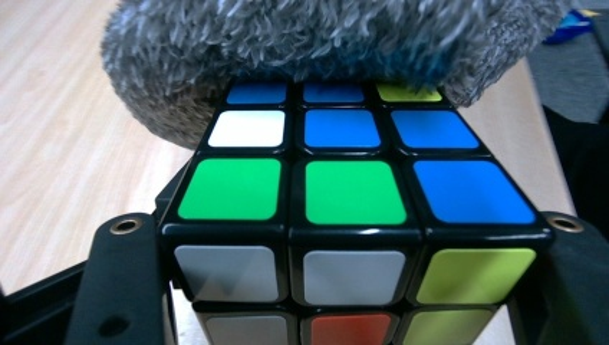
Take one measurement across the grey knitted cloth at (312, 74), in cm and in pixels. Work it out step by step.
Actual size ≈ 13.1 cm
Endpoints: (108, 74), (501, 74)
Size in pixels = 501 - 108 = 393 px
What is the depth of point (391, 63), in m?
0.083
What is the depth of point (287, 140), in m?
0.077
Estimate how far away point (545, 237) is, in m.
0.057
